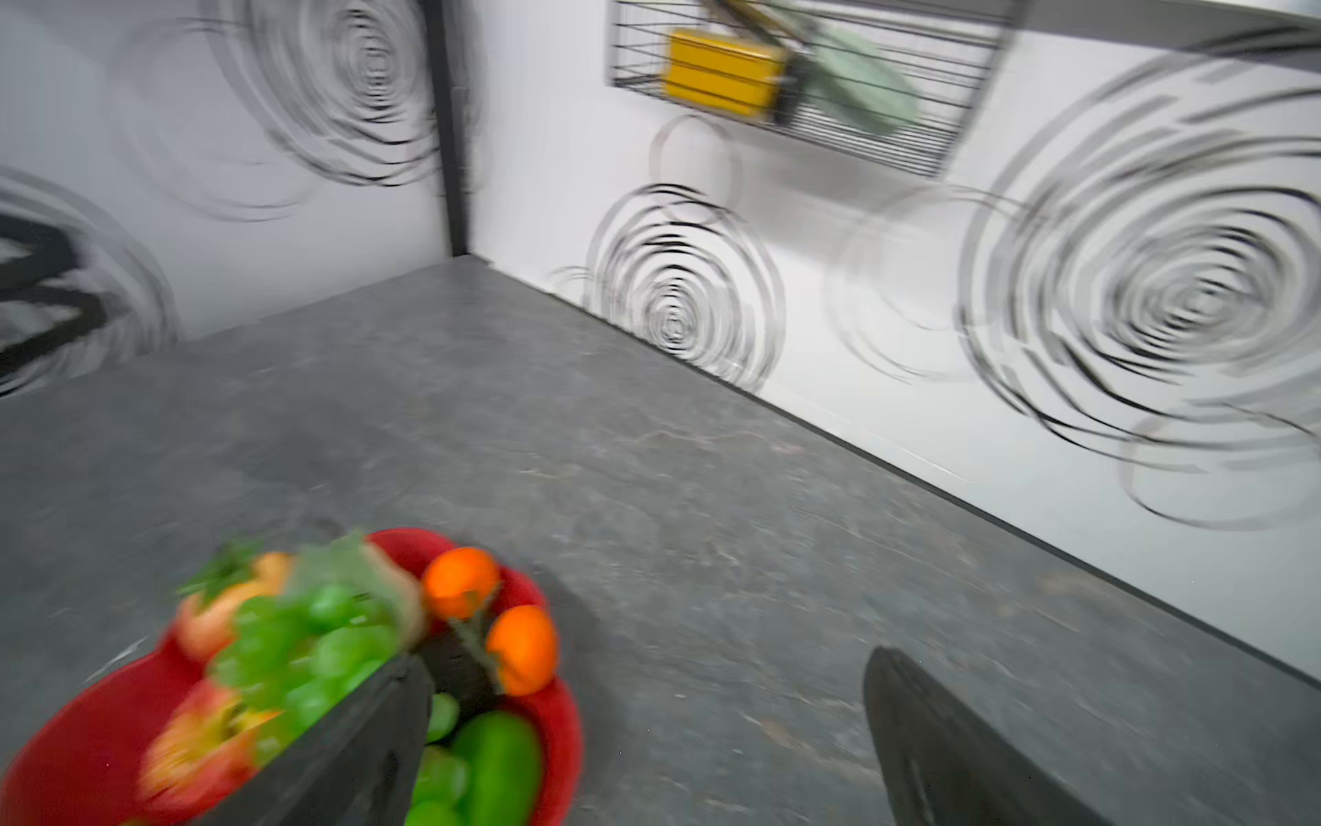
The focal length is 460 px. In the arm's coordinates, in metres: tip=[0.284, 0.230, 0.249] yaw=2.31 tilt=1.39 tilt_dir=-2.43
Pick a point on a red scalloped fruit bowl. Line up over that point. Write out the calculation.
Red scalloped fruit bowl: pixel (98, 778)
Going straight down, the gripper lands: below the image
Offset right in the image ≈ -0.239 m
Offset up in the image ≈ 0.036 m
Image right, in the arm's axes = (cos(yaw), sin(yaw)) = (cos(2.31), sin(2.31)) = (-0.674, 0.739)
Image up, in the arm's axes = (-sin(yaw), cos(yaw)) = (-0.739, -0.674)
Move = offset right * image right + offset up * image up = -0.239 * (-0.674, 0.739) + 0.036 * (-0.739, -0.674) = (0.134, -0.201) m
Goal = tip + move = (0.284, 0.230) + (0.134, -0.201) = (0.418, 0.029) m
Distance to move = sqrt(0.134^2 + (-0.201)^2) = 0.242 m
Lined up to begin with (within 0.02 m)? 0.242 >= 0.02, so no
